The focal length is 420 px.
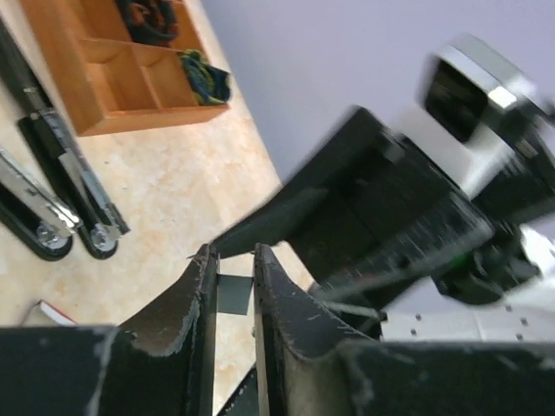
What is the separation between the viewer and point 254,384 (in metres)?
0.539

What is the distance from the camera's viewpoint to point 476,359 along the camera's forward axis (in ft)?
0.112

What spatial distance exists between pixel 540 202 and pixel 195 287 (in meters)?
0.250

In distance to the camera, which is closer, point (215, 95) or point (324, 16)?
point (215, 95)

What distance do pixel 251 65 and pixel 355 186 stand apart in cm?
66.2

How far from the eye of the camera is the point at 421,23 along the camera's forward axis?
0.728 metres

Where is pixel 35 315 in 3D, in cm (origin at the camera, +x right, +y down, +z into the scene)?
(-19.7, 8.8, 32.6)

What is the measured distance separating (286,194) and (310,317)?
0.157 metres

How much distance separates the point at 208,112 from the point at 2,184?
1.032 feet

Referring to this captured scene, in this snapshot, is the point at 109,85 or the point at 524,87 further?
the point at 109,85

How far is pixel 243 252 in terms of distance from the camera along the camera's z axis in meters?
0.246

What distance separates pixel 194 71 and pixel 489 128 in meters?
0.443

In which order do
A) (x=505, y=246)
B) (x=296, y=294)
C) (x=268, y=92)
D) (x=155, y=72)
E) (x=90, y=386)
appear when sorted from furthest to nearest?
(x=268, y=92), (x=155, y=72), (x=505, y=246), (x=296, y=294), (x=90, y=386)

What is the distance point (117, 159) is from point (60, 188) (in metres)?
0.096

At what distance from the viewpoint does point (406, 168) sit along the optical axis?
0.793 ft

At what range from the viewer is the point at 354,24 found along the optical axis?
2.505ft

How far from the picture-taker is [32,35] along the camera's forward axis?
1.349 ft

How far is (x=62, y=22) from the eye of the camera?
39.2cm

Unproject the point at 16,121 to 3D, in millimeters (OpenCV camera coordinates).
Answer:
(-240, -79, 364)

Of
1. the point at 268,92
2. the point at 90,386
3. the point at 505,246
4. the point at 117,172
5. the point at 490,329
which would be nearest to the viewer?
the point at 90,386

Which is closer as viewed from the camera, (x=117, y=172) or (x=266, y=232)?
(x=266, y=232)

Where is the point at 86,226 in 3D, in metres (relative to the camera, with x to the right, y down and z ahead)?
(-0.182, 0.018, 0.388)

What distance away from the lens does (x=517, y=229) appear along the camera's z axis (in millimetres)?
305
